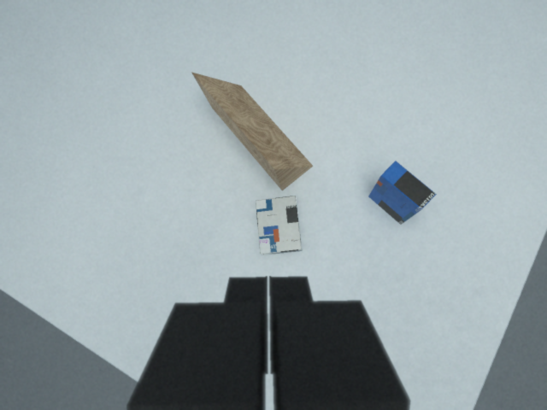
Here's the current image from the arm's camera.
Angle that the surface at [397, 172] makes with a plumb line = 90°
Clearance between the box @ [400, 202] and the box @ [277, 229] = 0.090 m
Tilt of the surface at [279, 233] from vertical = 90°
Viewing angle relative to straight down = 14°
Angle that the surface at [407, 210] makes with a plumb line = 0°
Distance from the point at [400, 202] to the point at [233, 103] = 0.226 m
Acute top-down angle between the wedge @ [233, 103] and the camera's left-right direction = 51°
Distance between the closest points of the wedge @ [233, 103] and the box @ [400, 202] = 0.080 m
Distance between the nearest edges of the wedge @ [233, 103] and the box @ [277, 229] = 0.012 m
